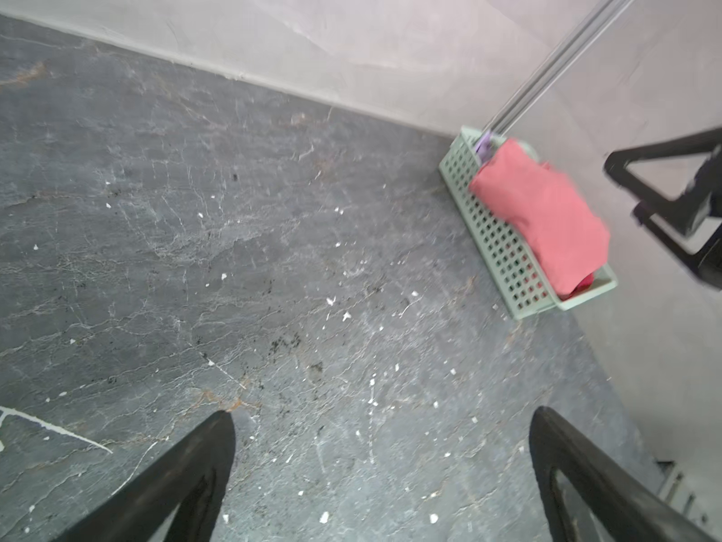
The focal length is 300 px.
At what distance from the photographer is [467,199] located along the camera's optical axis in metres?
0.53

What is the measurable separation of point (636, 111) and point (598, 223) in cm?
22.2

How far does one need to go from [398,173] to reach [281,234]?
25.3cm

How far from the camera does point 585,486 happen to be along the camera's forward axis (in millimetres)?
69

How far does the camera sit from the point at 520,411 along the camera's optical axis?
1.336 feet

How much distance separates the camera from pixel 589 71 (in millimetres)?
566

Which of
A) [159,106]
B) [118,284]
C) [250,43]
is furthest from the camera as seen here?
[250,43]

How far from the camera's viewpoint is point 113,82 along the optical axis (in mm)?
350

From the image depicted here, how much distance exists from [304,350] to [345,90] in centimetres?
44.2

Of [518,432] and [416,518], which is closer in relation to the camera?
[416,518]

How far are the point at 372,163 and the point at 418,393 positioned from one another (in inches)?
13.26

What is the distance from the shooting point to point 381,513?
281 mm

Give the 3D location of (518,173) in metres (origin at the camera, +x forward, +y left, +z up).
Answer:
(0.487, -0.269, 0.155)

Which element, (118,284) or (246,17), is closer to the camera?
(118,284)

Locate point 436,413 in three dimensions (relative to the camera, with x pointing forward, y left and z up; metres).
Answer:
(0.348, -0.089, -0.152)

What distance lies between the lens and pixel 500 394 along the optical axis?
40.4 cm

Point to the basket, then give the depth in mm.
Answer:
(500, 243), 484 mm

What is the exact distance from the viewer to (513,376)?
1.408 feet
